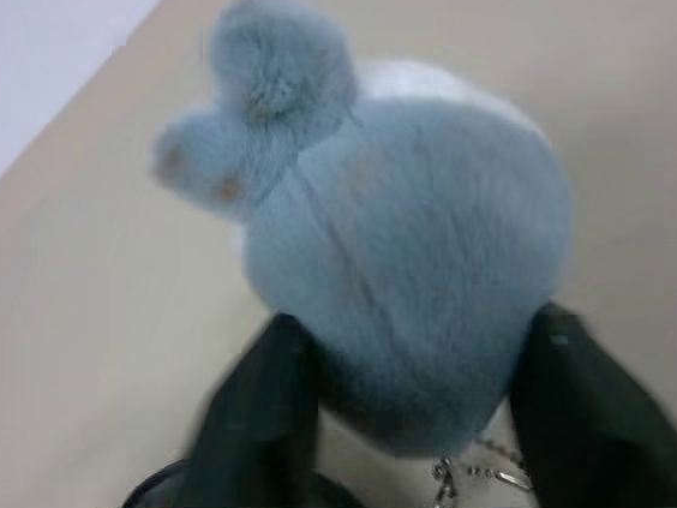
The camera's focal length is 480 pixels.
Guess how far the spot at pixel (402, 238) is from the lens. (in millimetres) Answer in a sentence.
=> The distance between the lens and the spot at pixel (402, 238) is 70 millimetres.
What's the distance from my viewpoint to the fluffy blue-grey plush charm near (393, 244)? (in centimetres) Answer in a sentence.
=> The z-distance from the camera to the fluffy blue-grey plush charm near (393, 244) is 7.0 centimetres.
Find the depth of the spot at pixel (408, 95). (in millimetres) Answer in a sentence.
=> Looking through the camera, the spot at pixel (408, 95) is about 76 millimetres away.
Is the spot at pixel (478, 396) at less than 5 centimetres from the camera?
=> no
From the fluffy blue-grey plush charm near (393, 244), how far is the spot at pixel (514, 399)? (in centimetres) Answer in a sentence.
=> The direct distance between the fluffy blue-grey plush charm near (393, 244) and the spot at pixel (514, 399) works out to 3.4 centimetres.
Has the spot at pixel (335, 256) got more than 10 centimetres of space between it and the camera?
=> no
